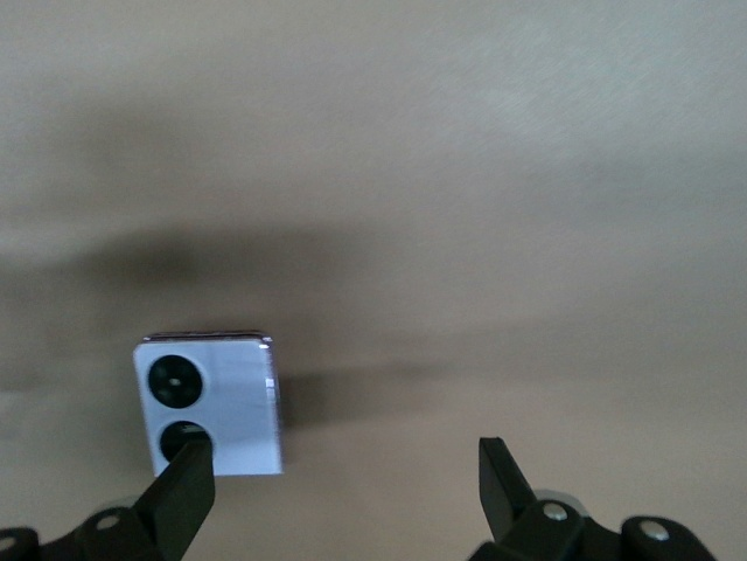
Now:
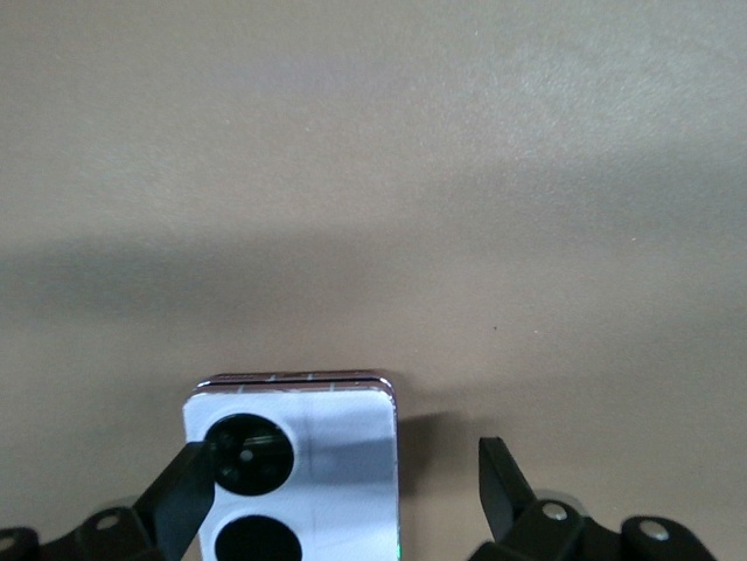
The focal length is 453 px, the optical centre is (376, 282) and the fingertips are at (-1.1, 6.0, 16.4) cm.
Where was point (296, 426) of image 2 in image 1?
[206, 364]
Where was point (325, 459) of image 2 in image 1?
[225, 386]
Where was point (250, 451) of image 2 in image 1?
[177, 379]
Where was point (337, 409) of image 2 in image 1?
[232, 353]
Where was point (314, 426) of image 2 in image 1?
[218, 363]
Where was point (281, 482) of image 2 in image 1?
[198, 400]
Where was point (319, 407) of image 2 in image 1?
[220, 351]
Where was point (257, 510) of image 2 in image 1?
[183, 417]
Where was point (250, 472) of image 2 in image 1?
[177, 393]
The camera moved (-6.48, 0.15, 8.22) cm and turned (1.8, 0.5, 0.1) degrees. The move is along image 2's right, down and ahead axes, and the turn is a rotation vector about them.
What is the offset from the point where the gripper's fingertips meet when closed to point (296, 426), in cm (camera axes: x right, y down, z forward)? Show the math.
In image 1: (206, 364)
Lens distortion: small
With the camera's turn undone = (206, 364) rotated by (-1.8, -0.5, -0.1) degrees = (201, 379)
Parallax in x = 201 - 296 = -95 px
Pixels from centre = 201 - 376 = -175 px
Depth = (focal length × move right - pixels from centre × move ahead) / parallax = (453 × (-6.48) - (-175) × 8.22) / (-95) = (-2935.44 - (-1438.5)) / (-95) = -1496.94 / (-95) = 15.8 cm
Right of the camera = (x - centre x) × depth / focal length = (296 - 376) × 15.8 / 453 = -2.8 cm
Down from the camera = (y - centre y) × depth / focal length = (426 - 282) × 15.8 / 453 = 5.0 cm
From the fingertips = (right, down, depth) - fingertips = (-2.8, 5.0, 15.8) - (-1.1, 6.0, 16.4) = (-1.7, -1.0, -0.6) cm
Would the fingertips close on that exact spot? maybe
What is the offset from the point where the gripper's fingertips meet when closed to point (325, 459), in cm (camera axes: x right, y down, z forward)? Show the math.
In image 1: (225, 386)
Lens distortion: small
With the camera's turn undone = (225, 386) rotated by (-1.8, -0.5, -0.1) degrees = (220, 402)
Parallax in x = 220 - 325 = -105 px
Pixels from centre = 220 - 376 = -156 px
Depth = (focal length × move right - pixels from centre × move ahead) / parallax = (453 × (-6.48) - (-156) × 8.22) / (-105) = (-2935.44 - (-1282.32)) / (-105) = -1653.12 / (-105) = 15.7 cm
Right of the camera = (x - centre x) × depth / focal length = (325 - 376) × 15.7 / 453 = -1.8 cm
Down from the camera = (y - centre y) × depth / focal length = (459 - 282) × 15.7 / 453 = 6.1 cm
From the fingertips = (right, down, depth) - fingertips = (-1.8, 6.1, 15.7) - (-1.1, 6.0, 16.4) = (-0.7, 0.1, -0.7) cm
Would the fingertips close on that exact spot? yes
